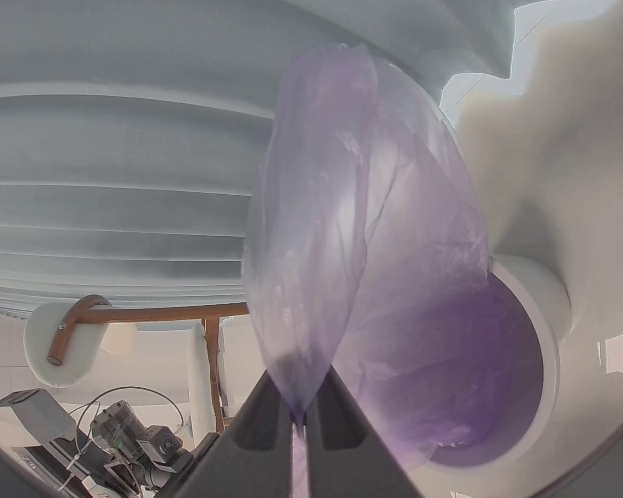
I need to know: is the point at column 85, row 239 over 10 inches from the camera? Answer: Yes
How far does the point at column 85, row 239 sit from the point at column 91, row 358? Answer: Straight line: 14.5 inches.
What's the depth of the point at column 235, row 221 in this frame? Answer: About 20.9 inches from the camera.
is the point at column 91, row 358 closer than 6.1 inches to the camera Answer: No
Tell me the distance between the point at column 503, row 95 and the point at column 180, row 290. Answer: approx 41.1 inches
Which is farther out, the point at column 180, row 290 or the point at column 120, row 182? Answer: The point at column 180, row 290, it's more distant.
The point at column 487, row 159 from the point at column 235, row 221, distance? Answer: It comes to 19.7 inches.
